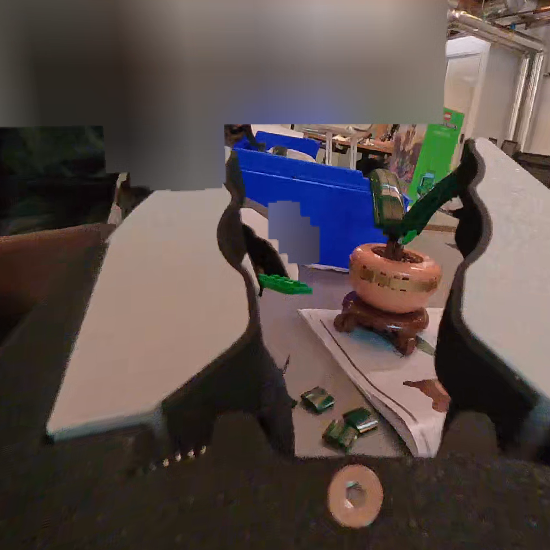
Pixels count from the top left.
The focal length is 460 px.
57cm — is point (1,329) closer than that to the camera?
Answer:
yes
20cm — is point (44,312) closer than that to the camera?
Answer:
yes
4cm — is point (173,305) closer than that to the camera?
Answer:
no
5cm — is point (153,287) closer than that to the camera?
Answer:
no
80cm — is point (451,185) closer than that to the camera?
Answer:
yes
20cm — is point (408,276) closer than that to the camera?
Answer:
no
